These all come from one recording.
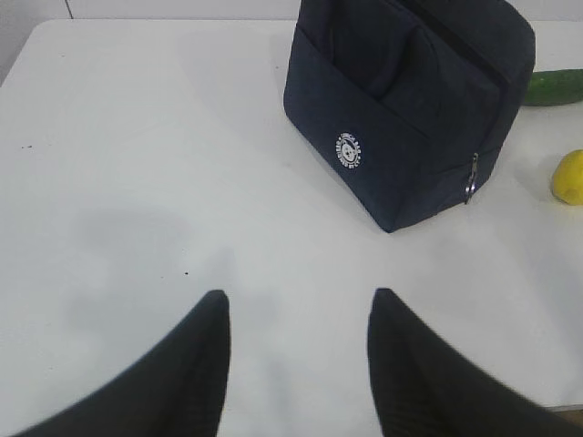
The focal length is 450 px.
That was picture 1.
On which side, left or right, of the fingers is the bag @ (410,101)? right
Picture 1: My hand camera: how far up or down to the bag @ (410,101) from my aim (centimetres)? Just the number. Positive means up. 2.4
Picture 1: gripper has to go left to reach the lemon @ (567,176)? nope
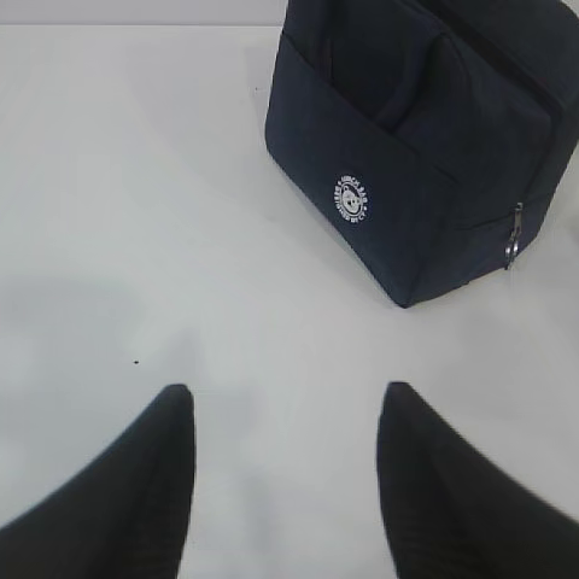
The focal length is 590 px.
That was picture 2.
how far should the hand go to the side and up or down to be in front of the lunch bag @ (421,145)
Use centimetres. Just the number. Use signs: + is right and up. [8.4, 1.6]
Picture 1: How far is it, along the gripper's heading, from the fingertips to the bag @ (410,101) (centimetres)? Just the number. 26.3
